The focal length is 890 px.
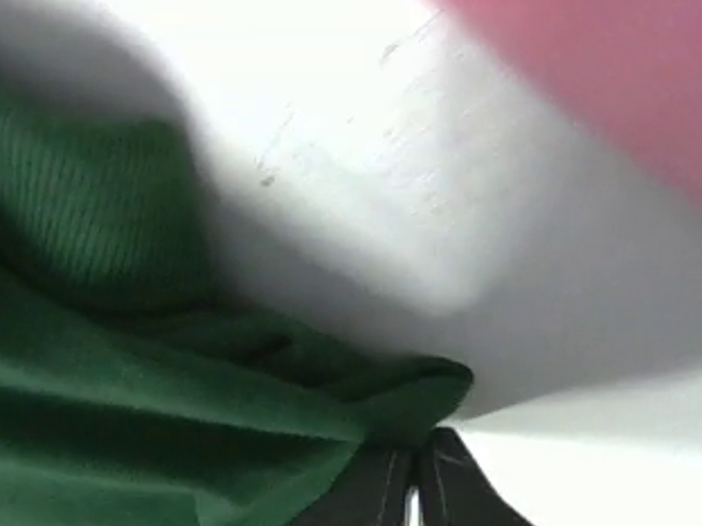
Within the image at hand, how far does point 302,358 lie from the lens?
0.134 meters

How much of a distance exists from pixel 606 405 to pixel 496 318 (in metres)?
0.025

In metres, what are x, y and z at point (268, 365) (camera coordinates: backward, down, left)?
(-0.134, 0.015, 0.012)

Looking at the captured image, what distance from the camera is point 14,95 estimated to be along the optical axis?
4.61 inches

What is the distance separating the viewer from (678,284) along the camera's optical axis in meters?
0.107

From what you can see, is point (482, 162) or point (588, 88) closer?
point (588, 88)

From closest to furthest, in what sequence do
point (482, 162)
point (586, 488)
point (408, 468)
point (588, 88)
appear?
point (588, 88) → point (482, 162) → point (408, 468) → point (586, 488)

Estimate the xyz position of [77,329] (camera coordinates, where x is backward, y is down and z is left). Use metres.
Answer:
(-0.122, 0.009, 0.037)

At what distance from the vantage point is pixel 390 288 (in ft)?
0.410

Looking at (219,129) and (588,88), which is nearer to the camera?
(588,88)

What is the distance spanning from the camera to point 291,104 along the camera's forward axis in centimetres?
10.4

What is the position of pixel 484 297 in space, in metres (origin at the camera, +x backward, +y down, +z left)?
(-0.120, 0.005, -0.018)

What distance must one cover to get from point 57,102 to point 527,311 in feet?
0.217

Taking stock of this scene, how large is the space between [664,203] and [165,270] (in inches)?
2.62

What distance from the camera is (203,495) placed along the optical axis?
0.141 meters

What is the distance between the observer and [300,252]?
0.125 metres

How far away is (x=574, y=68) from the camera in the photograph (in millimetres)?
72

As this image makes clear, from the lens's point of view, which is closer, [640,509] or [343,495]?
[343,495]

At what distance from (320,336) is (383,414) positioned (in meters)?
0.015

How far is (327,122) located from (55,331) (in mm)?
48

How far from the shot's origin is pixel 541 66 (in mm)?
73

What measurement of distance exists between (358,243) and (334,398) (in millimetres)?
24

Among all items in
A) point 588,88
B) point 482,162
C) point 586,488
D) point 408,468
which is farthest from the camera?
point 586,488
